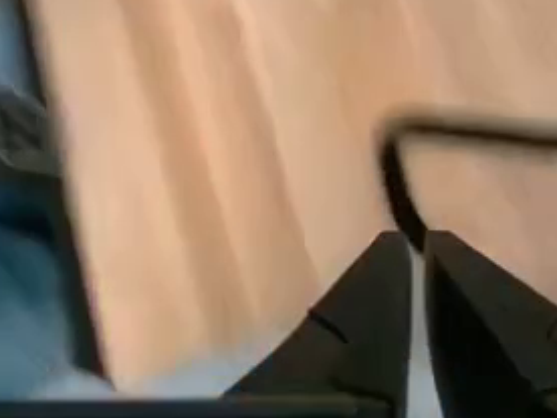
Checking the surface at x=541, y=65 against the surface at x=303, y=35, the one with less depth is the surface at x=541, y=65.
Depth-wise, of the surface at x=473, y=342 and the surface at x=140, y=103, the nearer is the surface at x=473, y=342.
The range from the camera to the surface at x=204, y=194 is 0.38 m.
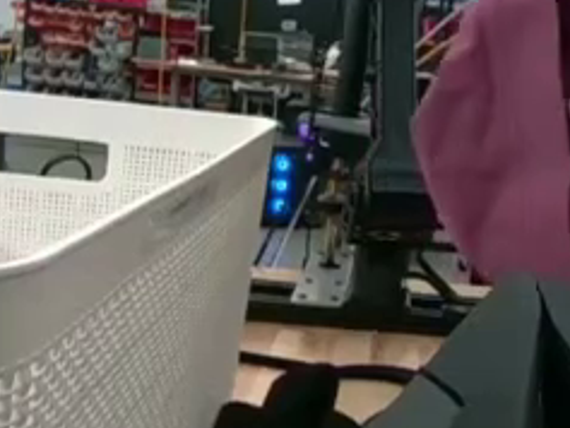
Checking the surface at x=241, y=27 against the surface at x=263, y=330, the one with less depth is the surface at x=263, y=330.
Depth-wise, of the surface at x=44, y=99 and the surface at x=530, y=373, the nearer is the surface at x=530, y=373.
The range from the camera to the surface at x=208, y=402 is 0.43 m.
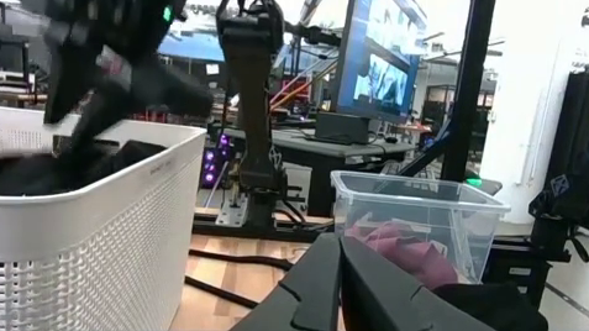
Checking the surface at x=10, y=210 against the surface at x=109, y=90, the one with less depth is the surface at x=10, y=210.
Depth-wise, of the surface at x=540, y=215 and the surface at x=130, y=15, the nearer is the surface at x=130, y=15.
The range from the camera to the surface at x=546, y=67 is 3.60 m.
